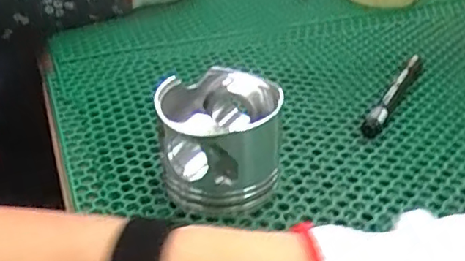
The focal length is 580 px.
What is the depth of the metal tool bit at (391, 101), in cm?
54.3
